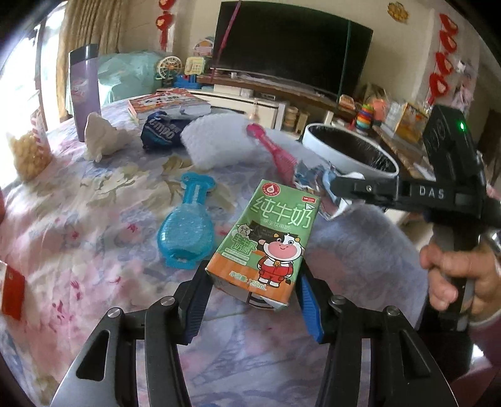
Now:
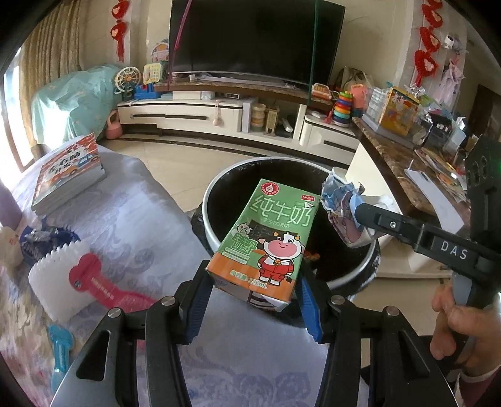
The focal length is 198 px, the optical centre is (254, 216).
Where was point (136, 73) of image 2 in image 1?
[178, 63]
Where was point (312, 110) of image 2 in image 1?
[338, 118]
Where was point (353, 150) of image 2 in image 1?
hidden
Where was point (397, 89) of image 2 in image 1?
[411, 104]
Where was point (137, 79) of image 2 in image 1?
[178, 69]
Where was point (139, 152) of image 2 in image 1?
hidden
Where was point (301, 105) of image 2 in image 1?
[329, 112]
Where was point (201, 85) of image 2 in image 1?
[242, 83]
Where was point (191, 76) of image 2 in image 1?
[233, 73]
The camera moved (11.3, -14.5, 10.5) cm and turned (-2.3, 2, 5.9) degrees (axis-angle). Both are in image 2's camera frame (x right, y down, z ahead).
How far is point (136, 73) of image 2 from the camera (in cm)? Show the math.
In image 1: (178, 63)
Lens distortion: too large to triangulate
Depth by eye ≈ 102.4 cm
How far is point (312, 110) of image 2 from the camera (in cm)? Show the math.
In image 1: (338, 118)
Lens distortion: too large to triangulate
Depth by eye ≈ 111.4 cm
